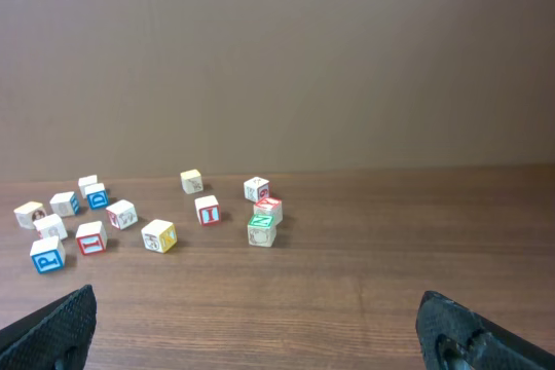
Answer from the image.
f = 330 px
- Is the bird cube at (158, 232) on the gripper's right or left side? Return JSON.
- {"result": "left"}
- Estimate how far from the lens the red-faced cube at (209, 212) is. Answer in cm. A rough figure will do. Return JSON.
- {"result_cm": 48}
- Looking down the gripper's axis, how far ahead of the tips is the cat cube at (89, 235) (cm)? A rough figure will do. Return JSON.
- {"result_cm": 29}
